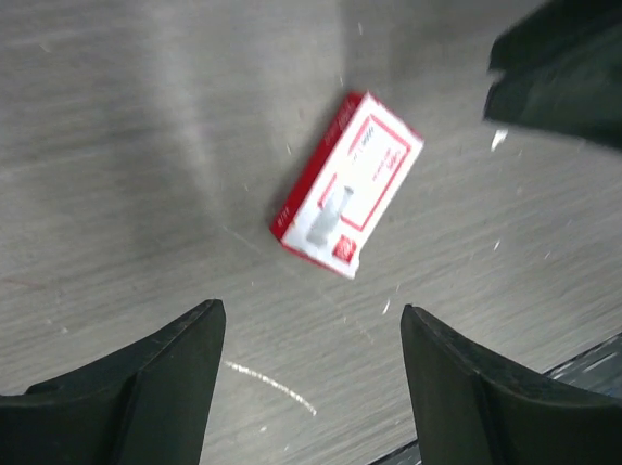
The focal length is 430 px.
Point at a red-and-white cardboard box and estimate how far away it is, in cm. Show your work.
Pixel: (366, 154)
Endpoints: (308, 259), (387, 110)
Size in the image = √((387 - 308)² + (259 - 110)²) = 169 px
Real size ≈ 6.9 cm
Depth = focal length × real size / size in the image = 430 × 6.9 / 169 = 17.6 cm
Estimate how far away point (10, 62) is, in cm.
13.0
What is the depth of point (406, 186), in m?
0.209
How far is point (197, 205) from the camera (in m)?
0.170
